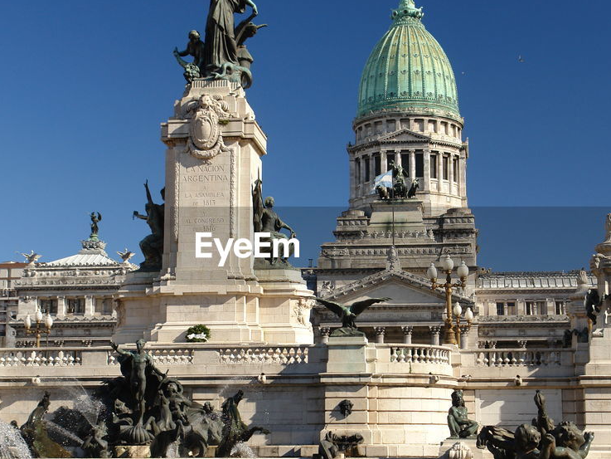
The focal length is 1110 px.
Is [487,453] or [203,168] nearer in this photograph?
[487,453]

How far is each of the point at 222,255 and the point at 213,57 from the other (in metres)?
8.02

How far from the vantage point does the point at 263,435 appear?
1319 inches

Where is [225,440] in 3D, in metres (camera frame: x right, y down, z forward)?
(-2.23, 5.91, 31.22)

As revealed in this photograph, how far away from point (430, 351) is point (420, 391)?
1.58 m

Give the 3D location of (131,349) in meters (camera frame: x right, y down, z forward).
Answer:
(-5.35, 3.70, 34.29)

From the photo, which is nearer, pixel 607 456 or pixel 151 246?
pixel 607 456

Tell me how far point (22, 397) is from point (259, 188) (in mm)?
11251

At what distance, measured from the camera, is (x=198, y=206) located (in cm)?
3995

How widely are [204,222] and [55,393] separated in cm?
824

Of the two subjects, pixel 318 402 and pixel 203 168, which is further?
pixel 203 168

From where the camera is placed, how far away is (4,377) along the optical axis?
35523 millimetres

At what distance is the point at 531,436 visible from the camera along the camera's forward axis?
46.2 ft

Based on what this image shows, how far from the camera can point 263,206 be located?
40.4 m

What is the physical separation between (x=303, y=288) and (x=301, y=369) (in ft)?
21.5

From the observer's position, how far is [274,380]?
111ft

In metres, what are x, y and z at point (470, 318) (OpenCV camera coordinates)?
(7.16, 3.85, 48.15)

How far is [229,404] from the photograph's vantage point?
107 ft

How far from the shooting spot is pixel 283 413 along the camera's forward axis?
34.0 m

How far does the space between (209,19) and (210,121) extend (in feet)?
15.7

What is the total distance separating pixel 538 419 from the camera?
14.6m
